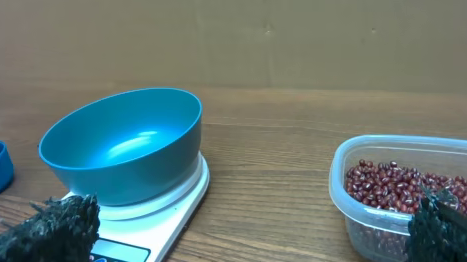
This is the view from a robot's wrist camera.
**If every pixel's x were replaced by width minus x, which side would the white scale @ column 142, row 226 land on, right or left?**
right

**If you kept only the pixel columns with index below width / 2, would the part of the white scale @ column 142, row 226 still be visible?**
yes

